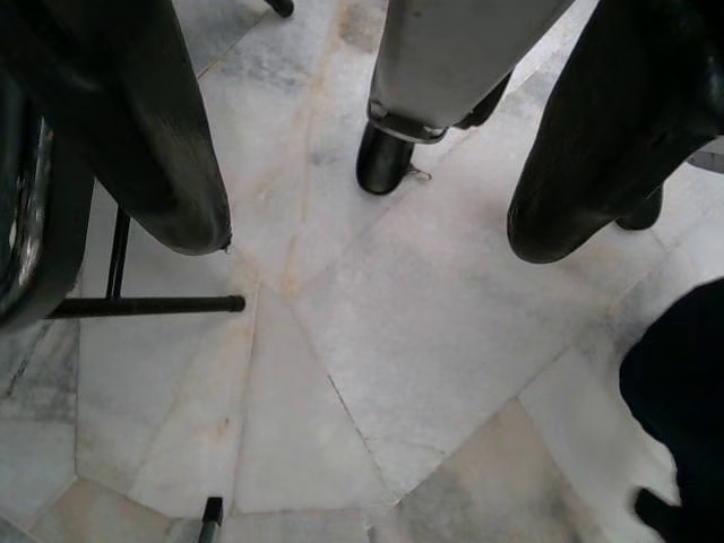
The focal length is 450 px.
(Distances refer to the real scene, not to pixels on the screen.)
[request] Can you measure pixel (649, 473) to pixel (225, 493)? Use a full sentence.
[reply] The distance separating pixel (649, 473) and pixel (225, 493) is roughly 61.2 cm.
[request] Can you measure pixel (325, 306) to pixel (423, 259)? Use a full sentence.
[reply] The distance separating pixel (325, 306) and pixel (423, 259) is roughly 15.3 cm.
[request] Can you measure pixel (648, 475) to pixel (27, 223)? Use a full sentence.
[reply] The distance separating pixel (648, 475) and pixel (27, 223) is roughly 78.5 cm.
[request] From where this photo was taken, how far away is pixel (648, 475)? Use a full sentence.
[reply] The range from the camera to pixel (648, 475) is 64.6 cm.
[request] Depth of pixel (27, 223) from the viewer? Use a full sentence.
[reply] Relative to the camera, pixel (27, 223) sits at a depth of 26.9 cm.
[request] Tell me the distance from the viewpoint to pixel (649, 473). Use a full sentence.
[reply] Pixel (649, 473) has a depth from the camera of 64.6 cm.
